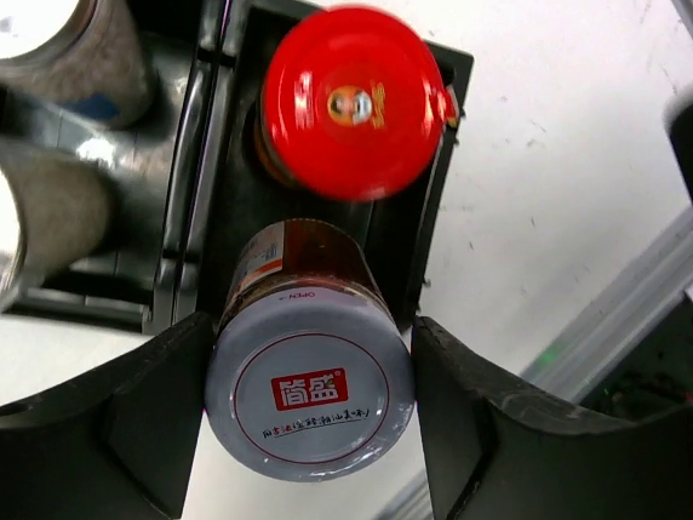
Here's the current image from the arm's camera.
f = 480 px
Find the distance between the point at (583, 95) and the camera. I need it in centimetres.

34.3 centimetres

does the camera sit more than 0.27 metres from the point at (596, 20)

Yes

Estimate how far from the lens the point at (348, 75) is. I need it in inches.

6.4 inches

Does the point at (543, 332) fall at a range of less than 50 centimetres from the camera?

Yes

